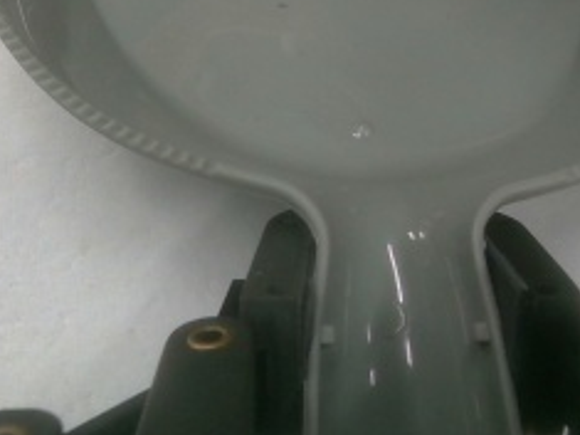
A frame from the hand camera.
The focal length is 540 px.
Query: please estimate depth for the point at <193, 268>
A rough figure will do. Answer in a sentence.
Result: It's roughly 121 mm from the lens.
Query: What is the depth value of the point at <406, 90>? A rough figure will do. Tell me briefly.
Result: 136 mm from the camera.
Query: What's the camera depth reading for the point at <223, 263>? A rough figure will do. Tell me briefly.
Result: Depth: 121 mm.
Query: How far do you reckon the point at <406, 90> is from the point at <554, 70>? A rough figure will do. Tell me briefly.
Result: approx 44 mm
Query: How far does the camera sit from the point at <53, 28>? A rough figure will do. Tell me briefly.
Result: Depth: 123 mm.
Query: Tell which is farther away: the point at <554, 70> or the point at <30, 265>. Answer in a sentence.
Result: The point at <554, 70>, it's more distant.
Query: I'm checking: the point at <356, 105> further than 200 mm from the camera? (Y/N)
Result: N
